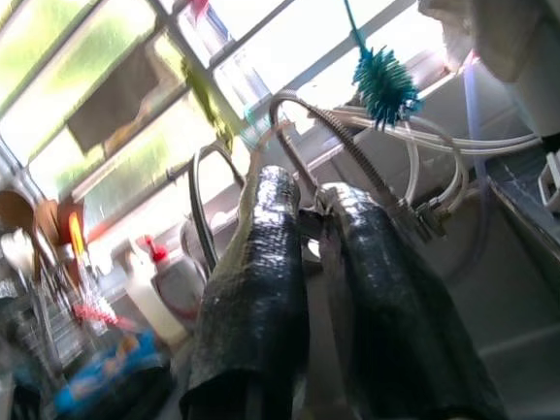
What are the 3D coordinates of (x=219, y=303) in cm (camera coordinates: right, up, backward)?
(-0.9, -1.4, -6.1)

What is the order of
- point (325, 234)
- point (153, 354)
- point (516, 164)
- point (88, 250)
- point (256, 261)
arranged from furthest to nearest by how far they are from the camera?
point (88, 250) > point (153, 354) > point (516, 164) > point (325, 234) > point (256, 261)

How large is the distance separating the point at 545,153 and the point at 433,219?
15.8 centimetres

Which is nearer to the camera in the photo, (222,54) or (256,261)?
(256,261)

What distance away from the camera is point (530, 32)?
35.5cm

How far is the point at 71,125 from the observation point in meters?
0.740

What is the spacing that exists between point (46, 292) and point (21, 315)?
4.5cm

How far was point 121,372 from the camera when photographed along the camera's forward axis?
531mm

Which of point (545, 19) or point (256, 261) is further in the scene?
point (545, 19)

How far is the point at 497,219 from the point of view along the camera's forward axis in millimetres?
477

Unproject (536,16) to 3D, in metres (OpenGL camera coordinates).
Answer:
(0.236, 0.178, -0.345)

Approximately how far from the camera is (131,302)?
2.215 ft

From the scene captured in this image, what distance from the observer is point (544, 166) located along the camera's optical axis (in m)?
0.417

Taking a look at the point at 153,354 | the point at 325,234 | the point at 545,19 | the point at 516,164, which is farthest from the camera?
the point at 153,354

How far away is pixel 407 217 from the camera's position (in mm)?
369

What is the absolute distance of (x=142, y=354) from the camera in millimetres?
563

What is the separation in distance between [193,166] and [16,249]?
1.284 ft

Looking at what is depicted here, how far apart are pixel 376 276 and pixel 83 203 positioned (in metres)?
0.786

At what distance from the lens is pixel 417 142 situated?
501 millimetres

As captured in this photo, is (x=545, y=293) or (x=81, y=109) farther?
(x=81, y=109)

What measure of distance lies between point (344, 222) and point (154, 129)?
0.681 meters

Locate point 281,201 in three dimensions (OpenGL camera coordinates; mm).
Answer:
(0, 2, -81)

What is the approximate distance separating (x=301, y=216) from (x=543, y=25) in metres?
0.389
